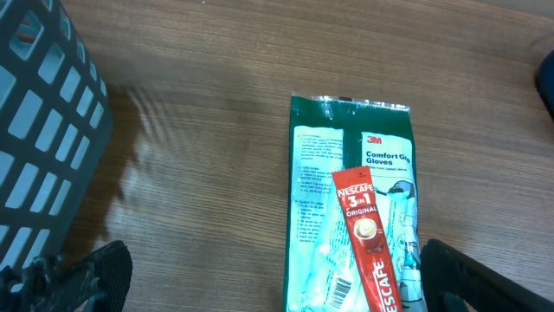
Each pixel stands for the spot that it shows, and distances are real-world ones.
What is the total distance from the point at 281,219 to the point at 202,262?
0.08 metres

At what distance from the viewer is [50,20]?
0.531ft

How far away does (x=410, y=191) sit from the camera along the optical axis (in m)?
0.28

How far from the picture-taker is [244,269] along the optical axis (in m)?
0.25

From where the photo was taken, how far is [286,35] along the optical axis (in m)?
0.34

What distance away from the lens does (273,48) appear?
0.34 meters

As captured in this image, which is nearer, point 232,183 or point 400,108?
point 232,183

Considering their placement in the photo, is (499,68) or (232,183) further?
(499,68)

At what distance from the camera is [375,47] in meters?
0.35

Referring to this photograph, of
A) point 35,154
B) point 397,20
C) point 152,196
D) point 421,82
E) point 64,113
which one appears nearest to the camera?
point 35,154

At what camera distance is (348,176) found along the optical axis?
0.779ft

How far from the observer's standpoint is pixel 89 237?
247mm

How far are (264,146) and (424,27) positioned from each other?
28.0 centimetres

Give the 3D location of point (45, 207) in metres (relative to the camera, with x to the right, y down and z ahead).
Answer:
(-0.159, 0.034, 0.189)

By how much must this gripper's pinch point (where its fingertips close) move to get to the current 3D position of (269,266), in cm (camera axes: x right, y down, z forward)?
(-0.7, 6.6, 16.0)

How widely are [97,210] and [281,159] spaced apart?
17.9 centimetres

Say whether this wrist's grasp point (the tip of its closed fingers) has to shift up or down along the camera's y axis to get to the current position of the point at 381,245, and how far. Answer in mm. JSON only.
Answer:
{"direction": "down", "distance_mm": 36}

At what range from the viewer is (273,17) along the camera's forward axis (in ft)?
1.16

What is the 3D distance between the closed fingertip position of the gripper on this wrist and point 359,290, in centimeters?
15.6

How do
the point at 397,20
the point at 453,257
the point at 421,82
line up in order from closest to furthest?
the point at 453,257, the point at 421,82, the point at 397,20

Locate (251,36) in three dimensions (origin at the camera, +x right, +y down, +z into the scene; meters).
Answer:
(-0.033, -0.144, 0.338)

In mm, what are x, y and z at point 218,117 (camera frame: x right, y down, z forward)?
(-64, -42, 298)

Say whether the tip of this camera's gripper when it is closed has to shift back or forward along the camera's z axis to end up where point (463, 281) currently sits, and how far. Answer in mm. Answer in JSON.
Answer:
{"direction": "back", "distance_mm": 26}

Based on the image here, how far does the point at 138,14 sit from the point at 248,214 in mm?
270

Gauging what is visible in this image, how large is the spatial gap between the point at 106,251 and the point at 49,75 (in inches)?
5.57

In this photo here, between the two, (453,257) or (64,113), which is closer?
(453,257)

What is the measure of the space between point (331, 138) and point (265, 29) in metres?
0.16
